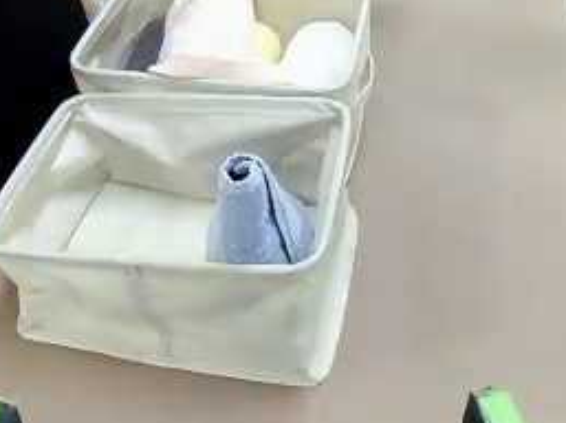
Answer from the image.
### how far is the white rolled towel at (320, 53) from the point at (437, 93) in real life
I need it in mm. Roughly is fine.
178

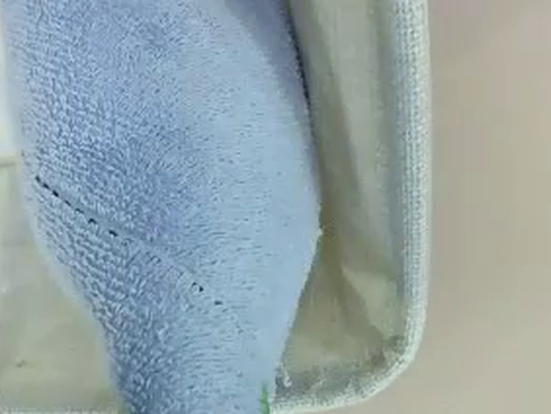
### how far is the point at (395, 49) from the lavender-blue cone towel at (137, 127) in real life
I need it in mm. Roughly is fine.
53

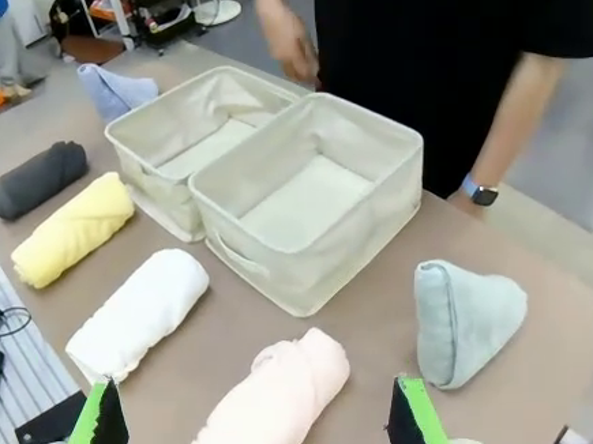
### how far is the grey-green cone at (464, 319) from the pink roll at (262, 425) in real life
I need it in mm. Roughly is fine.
237

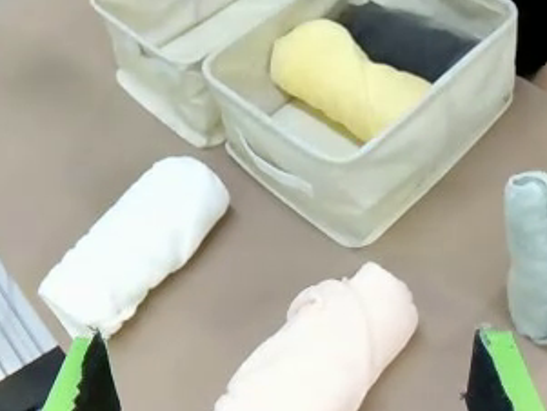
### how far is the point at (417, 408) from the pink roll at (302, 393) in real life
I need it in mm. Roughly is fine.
118

